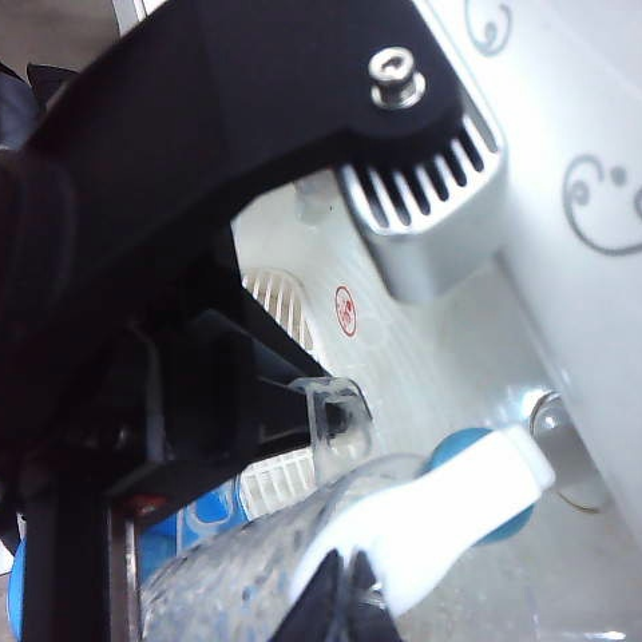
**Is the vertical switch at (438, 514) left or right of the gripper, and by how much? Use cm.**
1.6 cm right

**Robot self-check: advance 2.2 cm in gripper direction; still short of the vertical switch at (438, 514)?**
no

